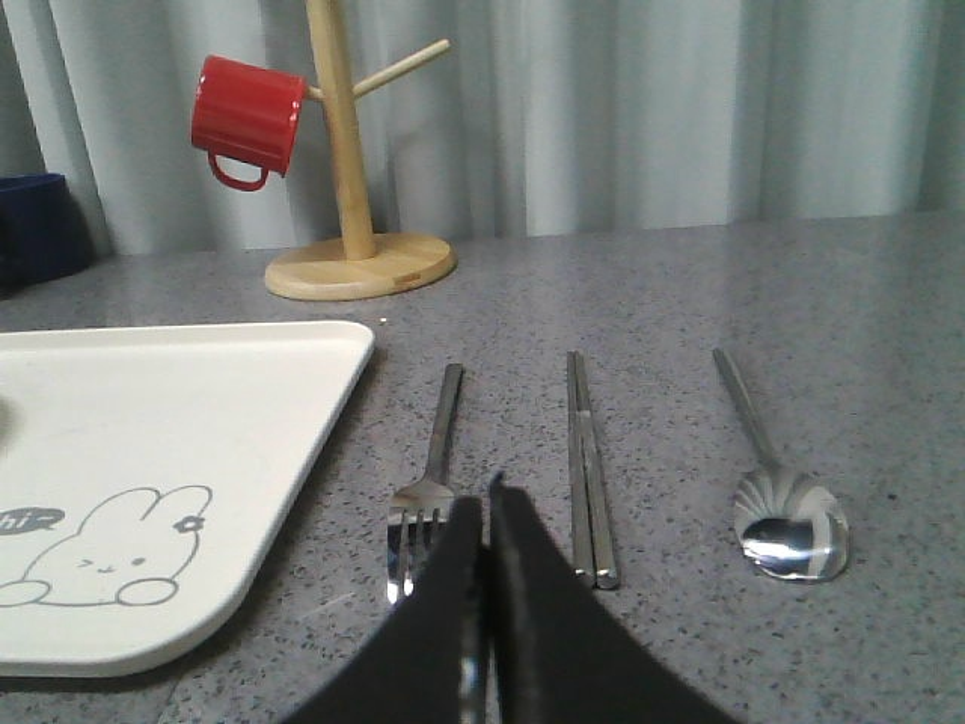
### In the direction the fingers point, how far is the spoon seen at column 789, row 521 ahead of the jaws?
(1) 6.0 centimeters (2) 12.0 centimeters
2

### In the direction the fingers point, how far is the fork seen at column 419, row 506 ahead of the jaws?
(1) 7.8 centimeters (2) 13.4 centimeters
2

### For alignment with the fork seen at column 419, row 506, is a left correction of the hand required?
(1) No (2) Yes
2

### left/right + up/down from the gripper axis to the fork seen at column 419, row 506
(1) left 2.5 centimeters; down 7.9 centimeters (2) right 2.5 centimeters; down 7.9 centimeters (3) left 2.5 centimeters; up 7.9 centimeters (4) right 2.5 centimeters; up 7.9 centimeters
1

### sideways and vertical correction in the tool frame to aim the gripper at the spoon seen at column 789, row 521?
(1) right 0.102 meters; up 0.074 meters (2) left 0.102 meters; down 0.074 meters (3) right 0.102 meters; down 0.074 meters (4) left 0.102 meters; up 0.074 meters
3

